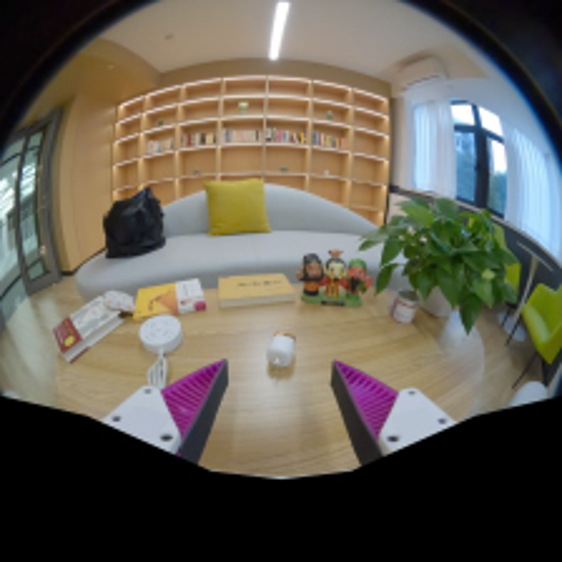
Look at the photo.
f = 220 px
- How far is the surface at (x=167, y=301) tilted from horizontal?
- 1°.
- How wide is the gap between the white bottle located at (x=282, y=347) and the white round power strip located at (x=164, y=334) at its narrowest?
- 177mm.
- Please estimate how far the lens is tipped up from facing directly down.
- 62°.
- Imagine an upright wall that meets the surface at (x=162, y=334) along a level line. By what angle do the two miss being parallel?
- 88°.
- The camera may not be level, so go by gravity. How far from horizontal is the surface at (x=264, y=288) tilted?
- 1°.
